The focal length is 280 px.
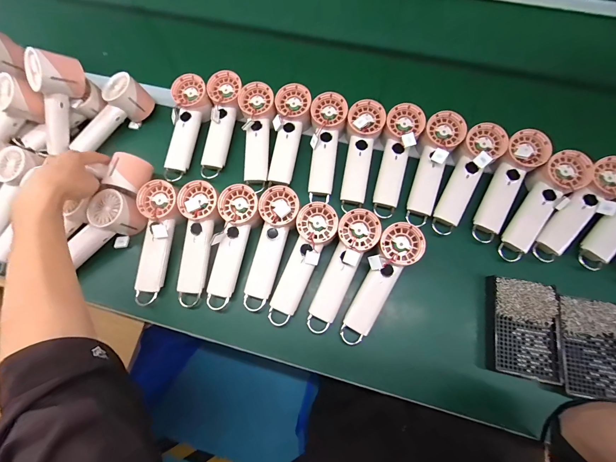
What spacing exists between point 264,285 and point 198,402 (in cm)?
87.3

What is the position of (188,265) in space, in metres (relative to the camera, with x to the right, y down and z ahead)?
(-0.188, 0.055, 0.442)

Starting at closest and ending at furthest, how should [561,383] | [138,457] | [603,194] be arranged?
[138,457] → [561,383] → [603,194]

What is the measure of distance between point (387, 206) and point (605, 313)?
0.34 metres

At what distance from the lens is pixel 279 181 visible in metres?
0.49

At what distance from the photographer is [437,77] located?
0.80 meters

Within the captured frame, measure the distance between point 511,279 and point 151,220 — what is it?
1.854 ft

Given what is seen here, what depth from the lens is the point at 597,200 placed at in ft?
1.42

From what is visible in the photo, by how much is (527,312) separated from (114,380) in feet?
1.76

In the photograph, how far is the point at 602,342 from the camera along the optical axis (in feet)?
1.32

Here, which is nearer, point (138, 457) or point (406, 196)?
point (138, 457)

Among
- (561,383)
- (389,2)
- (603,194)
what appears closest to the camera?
(561,383)

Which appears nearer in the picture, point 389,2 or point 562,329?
point 562,329

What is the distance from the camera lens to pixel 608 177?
17.30 inches

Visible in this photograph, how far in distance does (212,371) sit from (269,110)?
0.97 meters

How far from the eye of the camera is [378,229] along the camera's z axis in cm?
41.8

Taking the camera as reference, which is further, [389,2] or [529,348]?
[389,2]

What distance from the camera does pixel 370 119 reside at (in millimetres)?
475

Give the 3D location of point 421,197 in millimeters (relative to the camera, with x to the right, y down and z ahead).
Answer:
(192, -56, 473)

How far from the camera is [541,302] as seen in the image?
411mm

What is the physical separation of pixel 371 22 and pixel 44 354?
941 mm

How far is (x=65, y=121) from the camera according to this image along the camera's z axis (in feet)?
1.64

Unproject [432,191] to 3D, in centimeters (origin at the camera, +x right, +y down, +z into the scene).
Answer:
(20.9, -6.6, 47.0)
